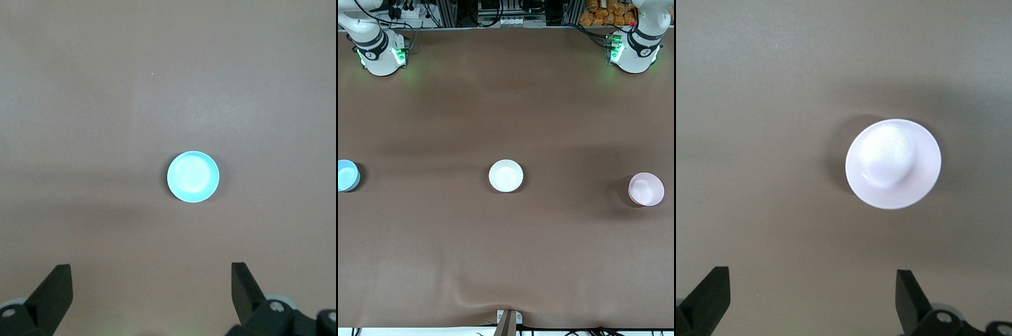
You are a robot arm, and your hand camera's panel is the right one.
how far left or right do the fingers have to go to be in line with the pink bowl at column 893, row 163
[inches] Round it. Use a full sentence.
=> The lateral shift required before the jaws line up with the pink bowl at column 893, row 163 is 4 inches right.
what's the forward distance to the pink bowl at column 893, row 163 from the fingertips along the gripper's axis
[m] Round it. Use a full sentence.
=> In the gripper's forward direction, the gap from the tips to the pink bowl at column 893, row 163 measures 0.25 metres.
